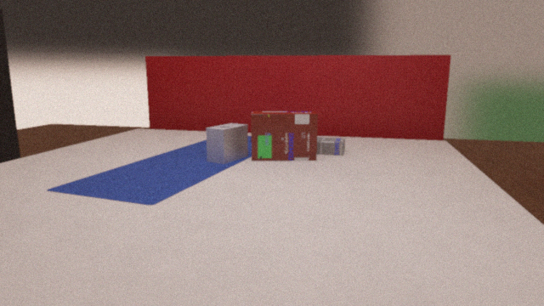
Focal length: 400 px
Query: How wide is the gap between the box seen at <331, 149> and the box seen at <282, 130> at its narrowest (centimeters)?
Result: 2.4
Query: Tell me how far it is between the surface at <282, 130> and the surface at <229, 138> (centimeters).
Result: 12.2
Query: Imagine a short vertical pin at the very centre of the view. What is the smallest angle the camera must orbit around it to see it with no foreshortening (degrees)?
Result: 12
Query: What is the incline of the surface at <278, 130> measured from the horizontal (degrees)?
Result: 90
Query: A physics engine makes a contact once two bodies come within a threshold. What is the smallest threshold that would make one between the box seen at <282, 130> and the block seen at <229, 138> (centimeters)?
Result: 1.0
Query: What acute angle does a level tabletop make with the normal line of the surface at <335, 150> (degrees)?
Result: 0
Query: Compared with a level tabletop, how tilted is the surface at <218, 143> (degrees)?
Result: 90
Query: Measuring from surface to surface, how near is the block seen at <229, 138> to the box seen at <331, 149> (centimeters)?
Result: 15.0
